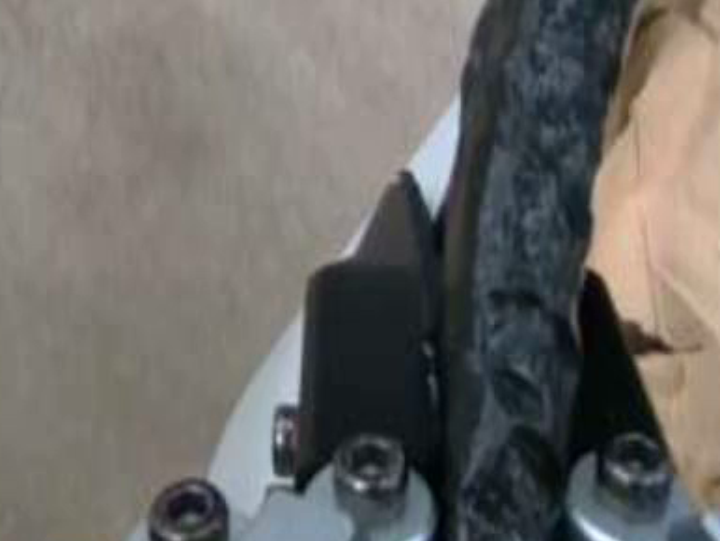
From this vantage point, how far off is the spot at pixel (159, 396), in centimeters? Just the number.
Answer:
54.0
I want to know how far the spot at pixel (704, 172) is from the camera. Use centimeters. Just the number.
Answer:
17.3
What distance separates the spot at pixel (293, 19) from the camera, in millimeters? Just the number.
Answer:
742
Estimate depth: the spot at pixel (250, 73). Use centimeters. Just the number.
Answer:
69.2
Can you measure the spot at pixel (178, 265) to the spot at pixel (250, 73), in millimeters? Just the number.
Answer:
157
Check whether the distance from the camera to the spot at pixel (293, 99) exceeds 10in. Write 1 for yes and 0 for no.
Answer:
1
